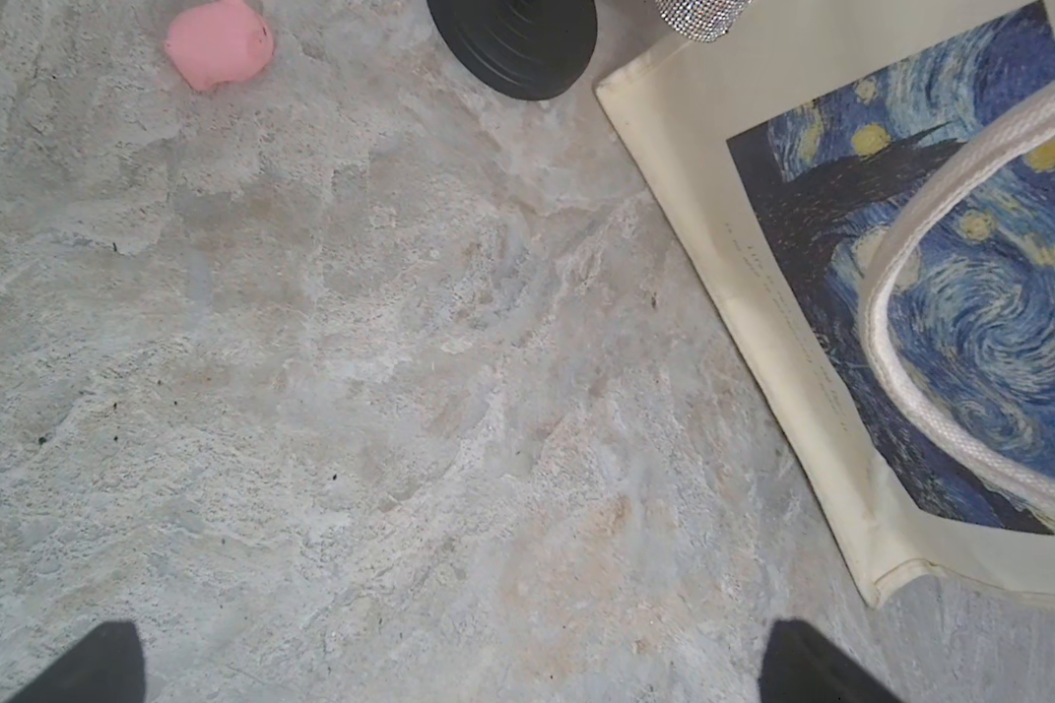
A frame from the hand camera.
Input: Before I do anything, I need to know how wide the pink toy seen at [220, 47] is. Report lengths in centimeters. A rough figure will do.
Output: approx. 4 centimeters
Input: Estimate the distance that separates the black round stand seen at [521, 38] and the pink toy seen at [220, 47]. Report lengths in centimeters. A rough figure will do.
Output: approx. 17 centimeters
